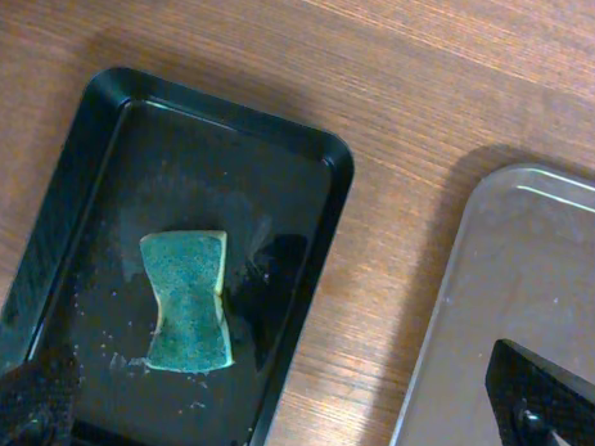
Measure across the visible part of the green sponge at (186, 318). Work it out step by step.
True size ≈ 9.2 cm
Opposite edges: (183, 232), (189, 372)
Size in the image = √((189 - 183)² + (372 - 232)²) = 140 px
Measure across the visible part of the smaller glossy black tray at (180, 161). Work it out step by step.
True size ≈ 19.3 cm
Opposite edges: (32, 233), (302, 323)
Size in the image = √((302 - 32)² + (323 - 233)²) = 285 px
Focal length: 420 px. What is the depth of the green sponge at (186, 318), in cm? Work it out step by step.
Depth = focal length × true size / size in the image = 420 × 9.2 / 140 = 27.6 cm
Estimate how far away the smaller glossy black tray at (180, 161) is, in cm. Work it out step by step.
Depth = focal length × true size / size in the image = 420 × 19.3 / 285 = 28.4 cm
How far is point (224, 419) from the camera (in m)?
0.301
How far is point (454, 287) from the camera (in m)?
0.310
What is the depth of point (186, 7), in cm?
32.7
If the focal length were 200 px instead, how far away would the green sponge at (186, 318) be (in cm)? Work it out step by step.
Depth = focal length × true size / size in the image = 200 × 9.2 / 140 = 13.1 cm
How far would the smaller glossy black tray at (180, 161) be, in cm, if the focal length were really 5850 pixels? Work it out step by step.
Depth = focal length × true size / size in the image = 5850 × 19.3 / 285 = 396.2 cm
